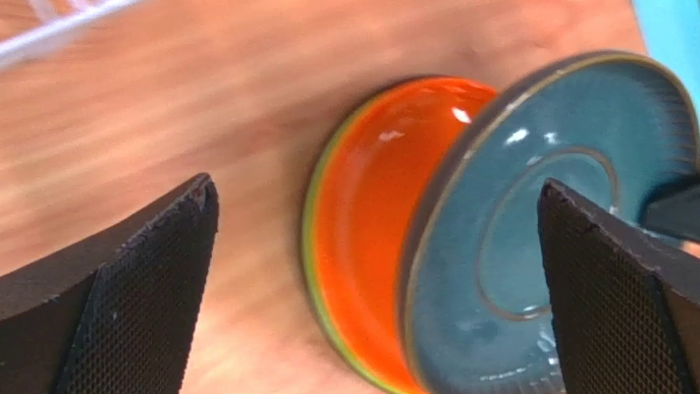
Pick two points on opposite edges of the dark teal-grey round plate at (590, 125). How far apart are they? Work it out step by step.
Physical size ≈ 13.1 cm
Opposite edges: (432, 393), (633, 55)
Size in pixels = √((633 - 432)² + (393 - 55)²) = 393 px
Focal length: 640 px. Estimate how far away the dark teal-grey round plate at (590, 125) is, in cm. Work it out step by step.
Distance = focal length · physical size / size in pixels = 640 · 13.1 / 393 = 21.3 cm
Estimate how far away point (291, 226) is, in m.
0.297
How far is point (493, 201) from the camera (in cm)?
20.8
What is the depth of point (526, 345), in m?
0.239
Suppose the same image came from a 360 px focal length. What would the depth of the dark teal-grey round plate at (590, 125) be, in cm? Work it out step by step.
Distance = focal length · physical size / size in pixels = 360 · 13.1 / 393 = 12.0 cm
